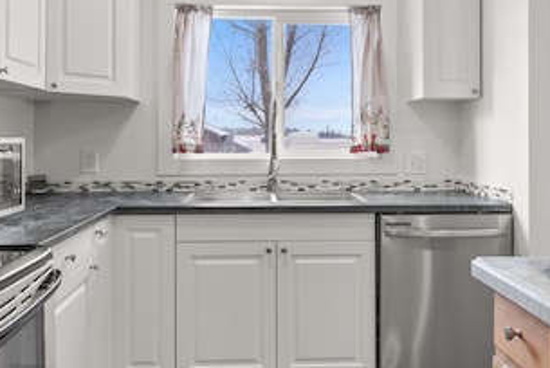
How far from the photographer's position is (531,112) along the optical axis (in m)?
2.26

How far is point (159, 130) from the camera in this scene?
3.00 metres

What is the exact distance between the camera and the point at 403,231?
2467mm

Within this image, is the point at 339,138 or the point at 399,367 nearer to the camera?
the point at 399,367

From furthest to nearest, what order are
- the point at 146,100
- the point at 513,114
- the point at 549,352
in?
the point at 146,100 > the point at 513,114 > the point at 549,352

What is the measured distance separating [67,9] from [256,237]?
1397 mm

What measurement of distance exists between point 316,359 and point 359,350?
203 mm

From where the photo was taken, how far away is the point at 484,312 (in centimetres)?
252

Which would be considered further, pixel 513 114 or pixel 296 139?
pixel 296 139

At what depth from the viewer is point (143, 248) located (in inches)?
95.9

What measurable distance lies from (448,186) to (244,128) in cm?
122

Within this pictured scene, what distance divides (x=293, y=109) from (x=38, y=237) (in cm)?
180

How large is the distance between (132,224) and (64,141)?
2.93 ft

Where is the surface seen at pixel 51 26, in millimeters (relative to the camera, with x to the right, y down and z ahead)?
(-1043, -739, 2408)

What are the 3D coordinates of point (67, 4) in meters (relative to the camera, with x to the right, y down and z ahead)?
(-0.99, -0.86, 2.45)

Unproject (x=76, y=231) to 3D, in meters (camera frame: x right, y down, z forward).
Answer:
(-0.69, 0.16, 1.88)

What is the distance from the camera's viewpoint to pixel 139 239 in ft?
7.98

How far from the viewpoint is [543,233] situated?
2350mm

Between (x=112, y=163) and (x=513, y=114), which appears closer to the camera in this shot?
(x=513, y=114)

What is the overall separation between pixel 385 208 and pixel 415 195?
53 centimetres

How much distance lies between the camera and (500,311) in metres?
1.25

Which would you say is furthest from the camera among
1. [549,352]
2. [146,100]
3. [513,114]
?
[146,100]

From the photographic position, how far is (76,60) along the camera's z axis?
248 centimetres
